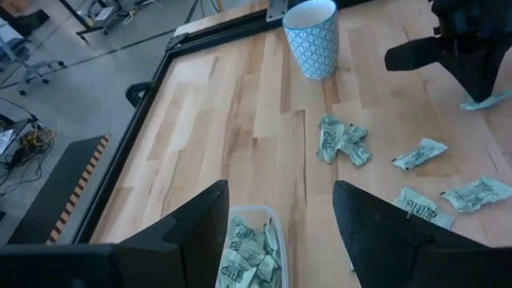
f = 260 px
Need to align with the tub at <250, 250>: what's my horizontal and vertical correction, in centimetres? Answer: left: 1.9 centimeters and down: 14.5 centimeters
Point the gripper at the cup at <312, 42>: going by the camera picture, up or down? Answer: up
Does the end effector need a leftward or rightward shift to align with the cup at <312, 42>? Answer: right
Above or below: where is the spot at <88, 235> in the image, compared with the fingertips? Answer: below
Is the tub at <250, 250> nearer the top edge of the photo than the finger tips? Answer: no
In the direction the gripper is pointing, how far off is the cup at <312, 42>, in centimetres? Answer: 33.4 centimeters
